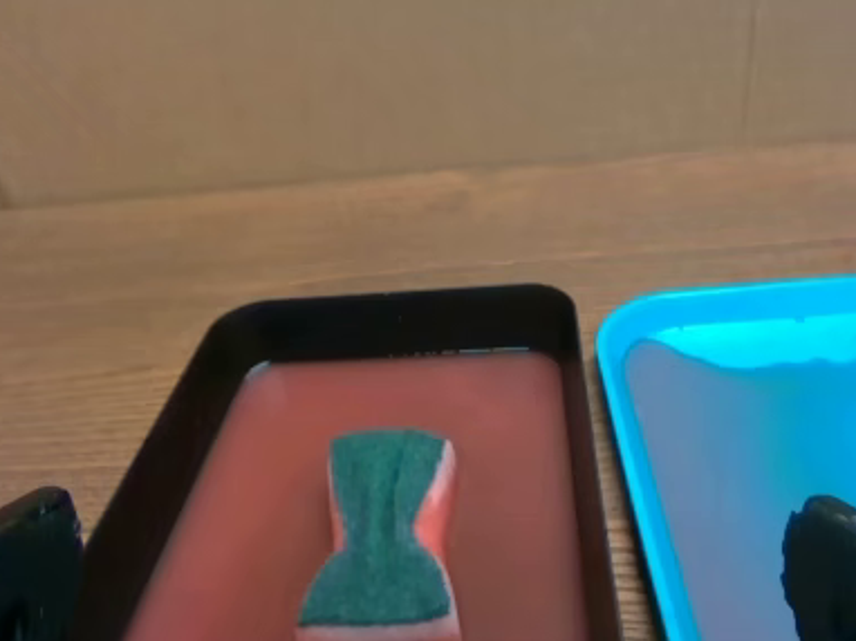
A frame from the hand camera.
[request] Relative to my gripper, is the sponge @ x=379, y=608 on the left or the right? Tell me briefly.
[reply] left
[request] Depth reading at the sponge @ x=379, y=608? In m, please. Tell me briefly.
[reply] 0.239 m, roughly.
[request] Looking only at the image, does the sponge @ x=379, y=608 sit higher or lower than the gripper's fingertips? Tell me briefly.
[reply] The sponge @ x=379, y=608 is lower in the image.
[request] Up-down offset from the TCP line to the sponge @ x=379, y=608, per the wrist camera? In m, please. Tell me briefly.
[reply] Nudge it 0.133 m down.
